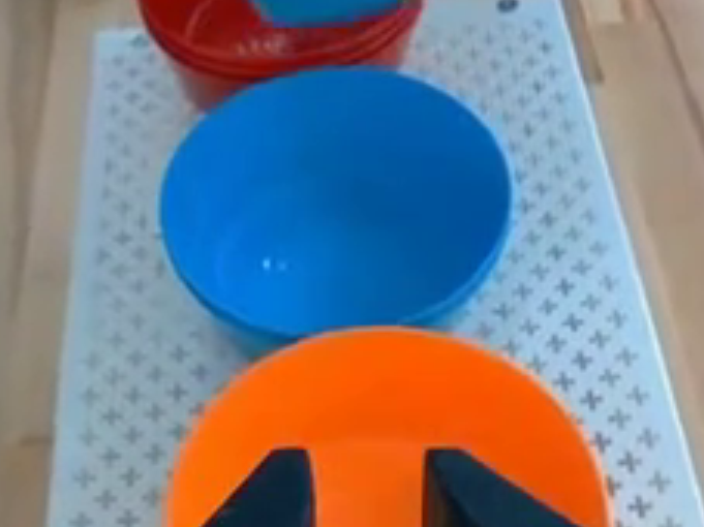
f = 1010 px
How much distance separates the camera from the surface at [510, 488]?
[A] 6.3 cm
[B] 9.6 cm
B
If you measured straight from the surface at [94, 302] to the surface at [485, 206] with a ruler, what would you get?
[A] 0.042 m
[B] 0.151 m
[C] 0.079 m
B
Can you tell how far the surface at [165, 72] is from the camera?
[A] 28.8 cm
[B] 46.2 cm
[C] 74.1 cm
B
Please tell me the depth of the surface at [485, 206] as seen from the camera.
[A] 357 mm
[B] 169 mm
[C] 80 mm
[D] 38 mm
A
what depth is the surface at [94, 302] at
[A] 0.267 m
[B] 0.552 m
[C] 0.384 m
C
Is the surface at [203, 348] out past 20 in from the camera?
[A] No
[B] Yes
A
